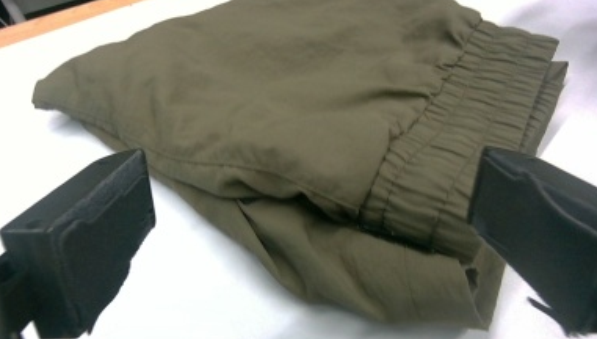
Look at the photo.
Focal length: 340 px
I'd like the distance from the camera to point (369, 159). Reply in plain English.

Roughly 13.8 cm from the viewpoint.

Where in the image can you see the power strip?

I don't see any power strip in this image.

